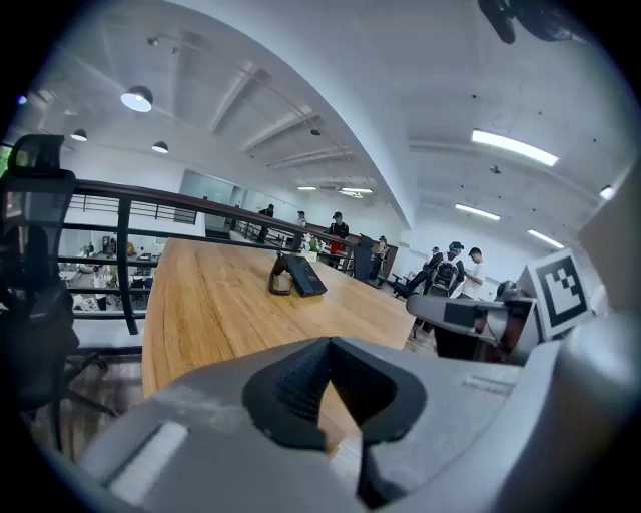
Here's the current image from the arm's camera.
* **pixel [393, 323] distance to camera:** 0.502 metres.
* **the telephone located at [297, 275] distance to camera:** 0.536 metres.
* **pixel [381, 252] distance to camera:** 4.754 metres.
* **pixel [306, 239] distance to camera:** 1.024 metres.
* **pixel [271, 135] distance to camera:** 3.621 metres.
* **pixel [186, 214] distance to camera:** 4.089 metres.
